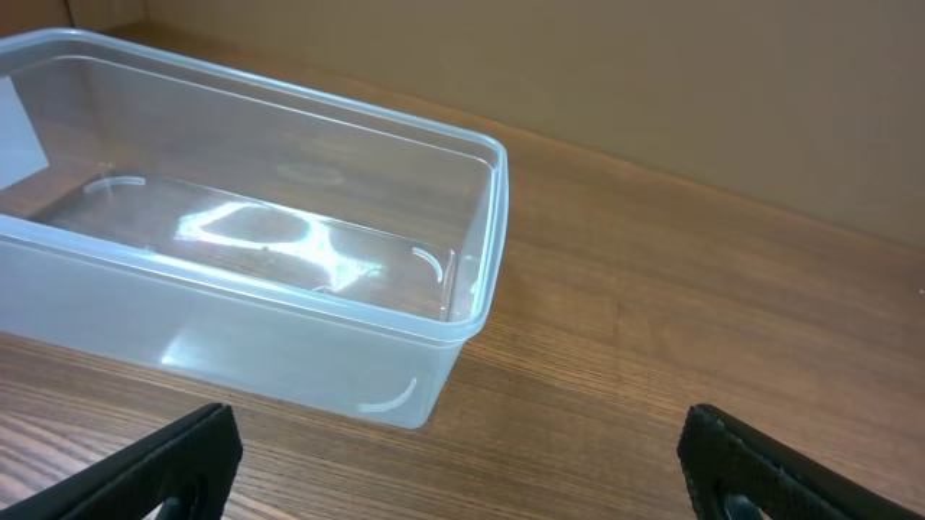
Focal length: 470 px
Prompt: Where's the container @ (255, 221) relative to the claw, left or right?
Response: Left.

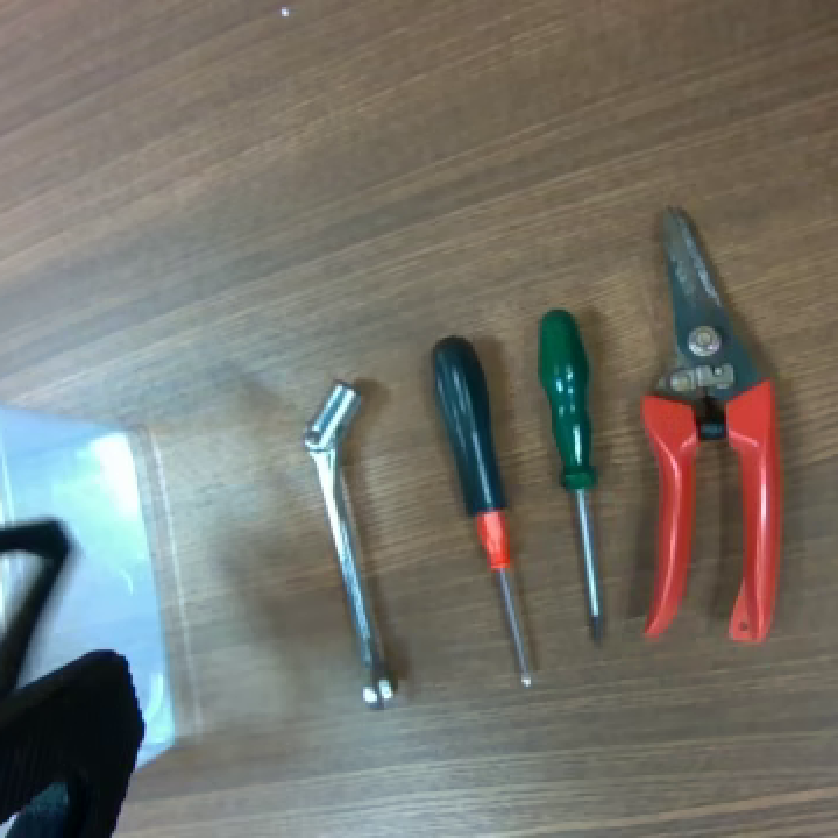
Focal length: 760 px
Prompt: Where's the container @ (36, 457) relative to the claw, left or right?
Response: Left.

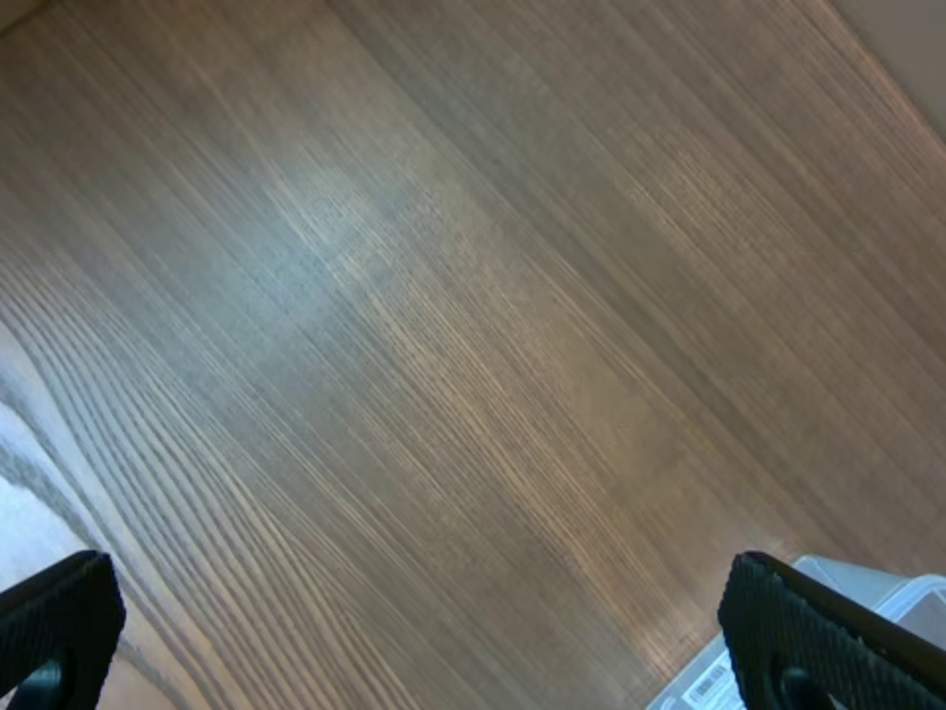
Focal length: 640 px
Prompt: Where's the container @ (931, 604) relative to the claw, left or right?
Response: Right.

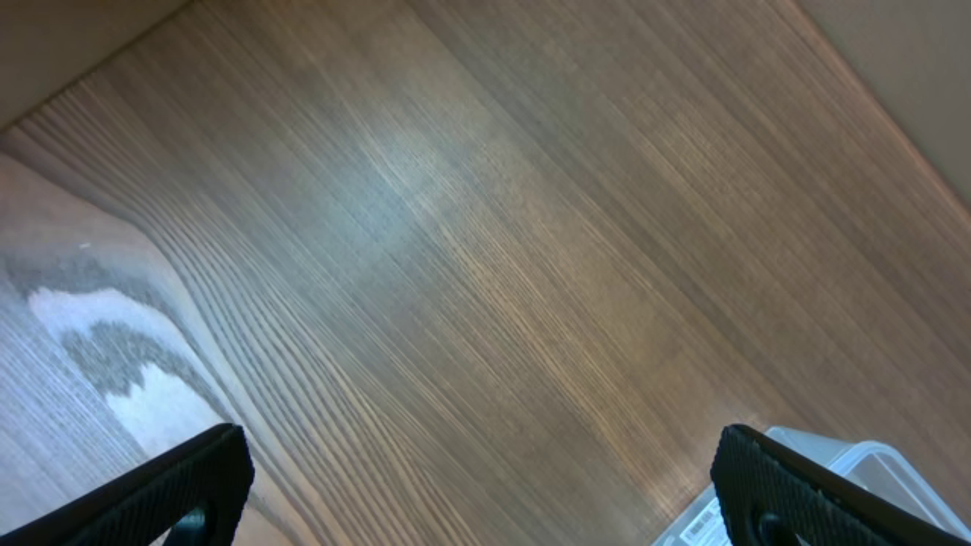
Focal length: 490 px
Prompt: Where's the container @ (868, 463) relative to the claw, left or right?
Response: Right.

